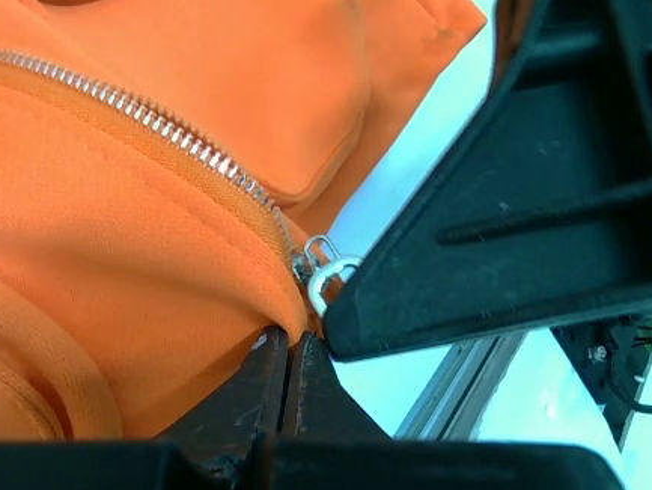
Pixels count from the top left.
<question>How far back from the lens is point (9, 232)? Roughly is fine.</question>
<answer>About 122 millimetres.</answer>
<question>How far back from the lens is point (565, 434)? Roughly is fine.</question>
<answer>About 348 millimetres.</answer>
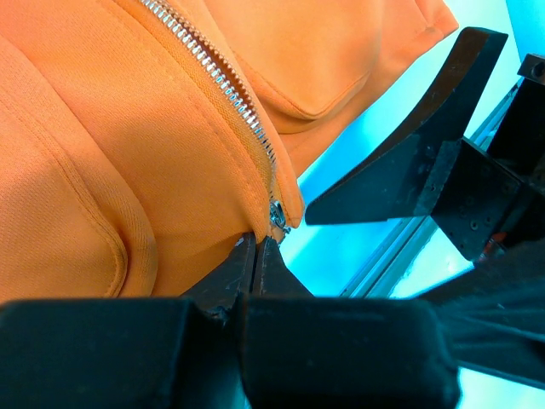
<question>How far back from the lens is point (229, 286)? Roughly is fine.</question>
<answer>About 88 millimetres.</answer>
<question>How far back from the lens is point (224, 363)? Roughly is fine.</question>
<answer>About 59 millimetres.</answer>
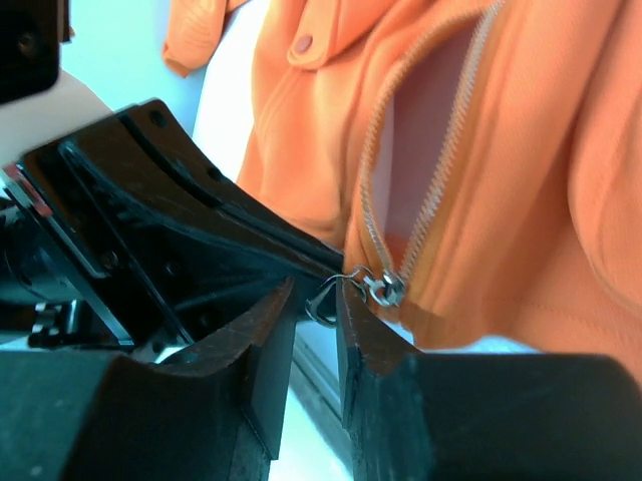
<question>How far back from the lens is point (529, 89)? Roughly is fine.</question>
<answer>About 121 millimetres.</answer>
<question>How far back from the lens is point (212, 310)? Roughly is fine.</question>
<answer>About 164 millimetres.</answer>
